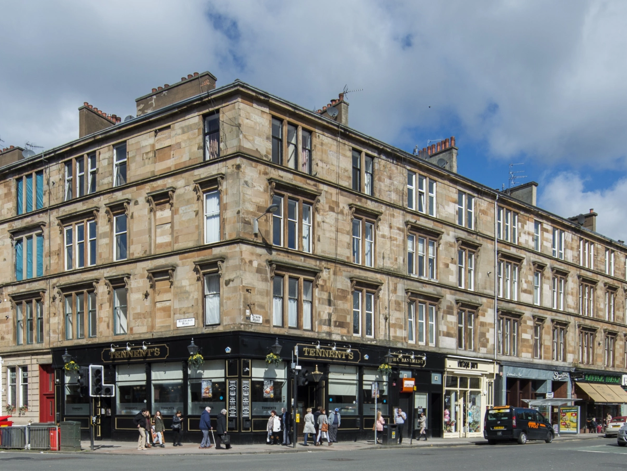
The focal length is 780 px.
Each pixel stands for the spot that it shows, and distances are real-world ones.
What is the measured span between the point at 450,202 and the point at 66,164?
2056cm

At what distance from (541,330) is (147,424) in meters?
29.4

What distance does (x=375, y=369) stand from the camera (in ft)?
120

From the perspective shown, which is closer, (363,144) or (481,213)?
(363,144)

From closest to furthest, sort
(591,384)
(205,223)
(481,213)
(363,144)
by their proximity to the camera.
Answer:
1. (205,223)
2. (363,144)
3. (481,213)
4. (591,384)

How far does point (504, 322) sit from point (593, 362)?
12.8 metres

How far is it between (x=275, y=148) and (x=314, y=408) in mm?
11020

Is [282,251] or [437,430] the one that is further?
[437,430]

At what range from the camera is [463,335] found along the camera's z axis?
142ft

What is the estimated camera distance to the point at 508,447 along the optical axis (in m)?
32.6

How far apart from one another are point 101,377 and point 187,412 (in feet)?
18.6

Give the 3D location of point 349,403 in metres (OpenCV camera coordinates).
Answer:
(1.57, 7.41, 34.75)

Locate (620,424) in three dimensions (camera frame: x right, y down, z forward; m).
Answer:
(18.77, 11.56, 49.49)

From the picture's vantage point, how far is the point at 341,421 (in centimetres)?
3416

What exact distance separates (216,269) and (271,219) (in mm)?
3126

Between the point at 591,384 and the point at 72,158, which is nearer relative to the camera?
the point at 72,158

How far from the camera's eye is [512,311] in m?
47.2

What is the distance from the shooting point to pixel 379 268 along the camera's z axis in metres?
37.6

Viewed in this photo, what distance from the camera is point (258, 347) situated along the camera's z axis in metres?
30.4

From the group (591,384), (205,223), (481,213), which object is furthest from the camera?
(591,384)

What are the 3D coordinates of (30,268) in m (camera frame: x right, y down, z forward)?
(-14.34, 1.66, 38.64)

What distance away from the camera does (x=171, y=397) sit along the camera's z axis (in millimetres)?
32020

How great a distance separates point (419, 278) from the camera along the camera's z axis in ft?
132
